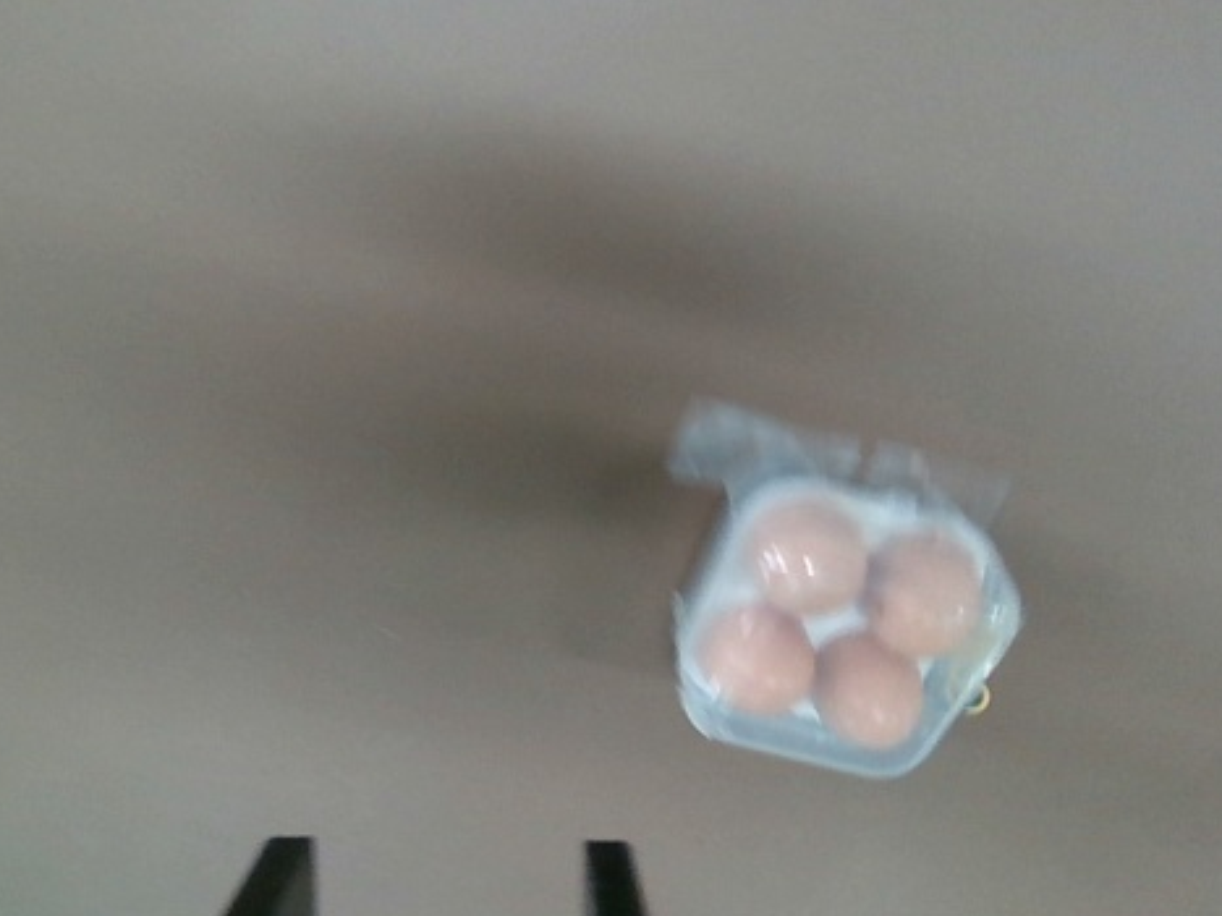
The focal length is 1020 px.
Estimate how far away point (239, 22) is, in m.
0.32
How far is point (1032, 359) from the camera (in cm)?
37.4
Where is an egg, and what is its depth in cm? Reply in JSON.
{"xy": [754, 655], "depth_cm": 37.9}
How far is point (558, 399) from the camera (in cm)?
38.1
